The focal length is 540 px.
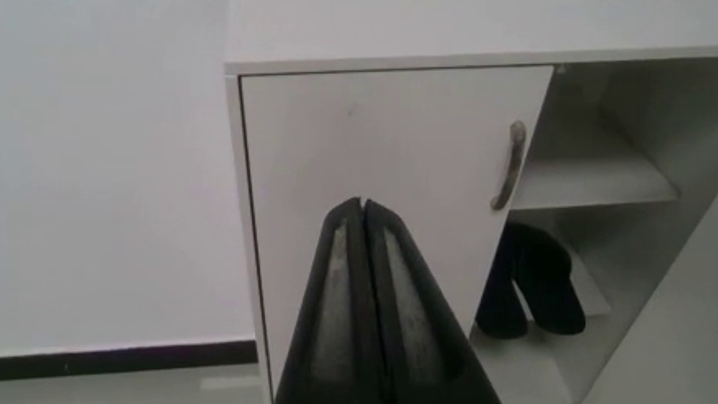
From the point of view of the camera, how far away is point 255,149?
0.464 metres

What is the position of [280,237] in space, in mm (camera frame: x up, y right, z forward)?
(-37, -81, 535)

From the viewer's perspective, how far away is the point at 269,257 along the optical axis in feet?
1.794

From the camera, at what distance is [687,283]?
0.714m

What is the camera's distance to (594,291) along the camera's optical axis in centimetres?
90.2

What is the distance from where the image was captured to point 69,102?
2.433ft

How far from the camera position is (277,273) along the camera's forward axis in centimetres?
56.6

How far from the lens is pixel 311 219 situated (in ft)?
1.733

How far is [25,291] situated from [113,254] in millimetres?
202

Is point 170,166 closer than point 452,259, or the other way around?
point 452,259

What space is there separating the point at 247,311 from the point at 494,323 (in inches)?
20.26

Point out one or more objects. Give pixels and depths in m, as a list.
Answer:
- white cabinet [453, 5]: 0.534 m
- shelf [589, 177]: 0.712 m

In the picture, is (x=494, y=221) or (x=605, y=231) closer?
(x=494, y=221)

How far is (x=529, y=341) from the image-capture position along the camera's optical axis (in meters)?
1.085

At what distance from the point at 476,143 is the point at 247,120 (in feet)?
0.697

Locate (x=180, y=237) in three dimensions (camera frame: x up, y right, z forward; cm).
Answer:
(-6.5, -31.9, 92.9)

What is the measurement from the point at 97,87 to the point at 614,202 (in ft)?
2.330

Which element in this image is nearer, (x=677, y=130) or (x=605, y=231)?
(x=677, y=130)
